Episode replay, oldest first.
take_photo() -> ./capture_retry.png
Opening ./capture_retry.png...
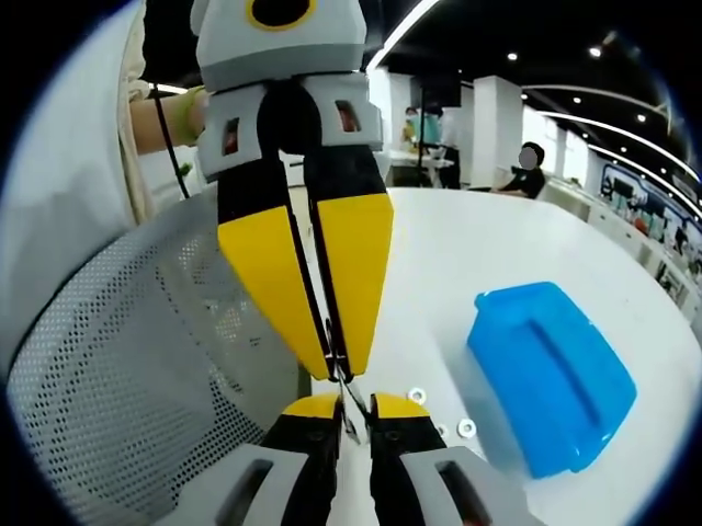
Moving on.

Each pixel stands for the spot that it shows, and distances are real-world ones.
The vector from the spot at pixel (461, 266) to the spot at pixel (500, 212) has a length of 15.9in.
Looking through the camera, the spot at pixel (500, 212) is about 21.9in away.
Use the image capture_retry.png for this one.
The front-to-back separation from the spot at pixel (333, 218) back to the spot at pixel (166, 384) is 2.2in.
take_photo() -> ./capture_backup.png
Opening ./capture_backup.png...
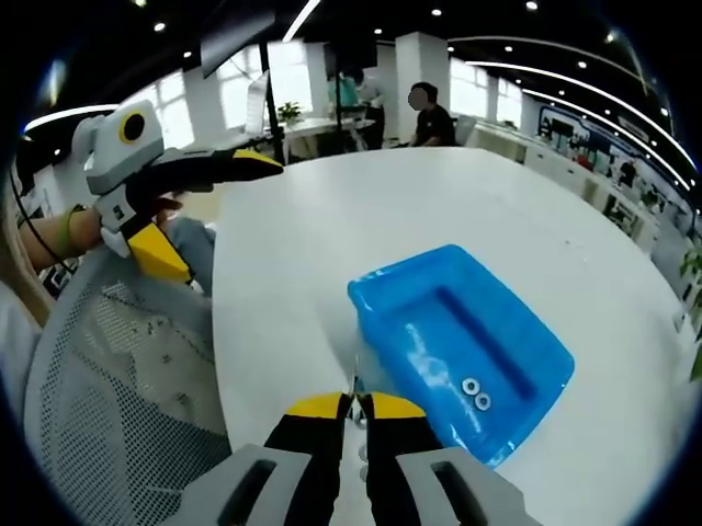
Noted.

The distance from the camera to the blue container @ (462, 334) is 7.8in.
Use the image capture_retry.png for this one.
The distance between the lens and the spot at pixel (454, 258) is 13.1in.
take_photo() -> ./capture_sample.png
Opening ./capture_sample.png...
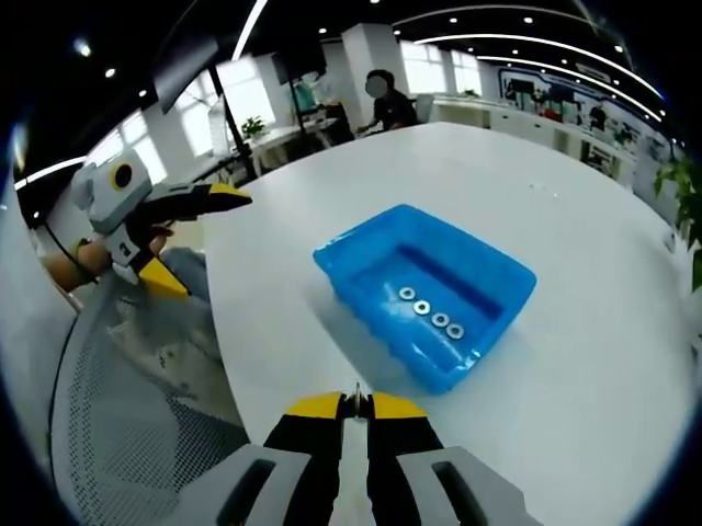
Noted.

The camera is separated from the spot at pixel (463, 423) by 5.2in.
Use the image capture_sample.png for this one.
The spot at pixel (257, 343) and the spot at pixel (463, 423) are 8.0in apart.
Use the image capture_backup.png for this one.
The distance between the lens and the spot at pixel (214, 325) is 8.7in.
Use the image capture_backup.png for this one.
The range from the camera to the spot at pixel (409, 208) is 15.2in.
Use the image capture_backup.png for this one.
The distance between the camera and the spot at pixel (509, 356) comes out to 6.7in.
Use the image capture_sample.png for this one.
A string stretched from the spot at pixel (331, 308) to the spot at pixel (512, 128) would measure 101.9in.
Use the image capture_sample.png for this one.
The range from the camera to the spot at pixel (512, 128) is 60.4in.
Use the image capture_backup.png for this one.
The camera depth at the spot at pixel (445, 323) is 8.2in.
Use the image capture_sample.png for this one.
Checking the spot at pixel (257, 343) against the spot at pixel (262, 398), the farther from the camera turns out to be the spot at pixel (257, 343).
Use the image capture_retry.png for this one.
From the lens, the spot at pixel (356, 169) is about 2.5in away.
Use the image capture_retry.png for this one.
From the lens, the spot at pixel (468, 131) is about 127.1in away.
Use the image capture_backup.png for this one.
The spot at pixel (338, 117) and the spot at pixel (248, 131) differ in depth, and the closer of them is the spot at pixel (248, 131).
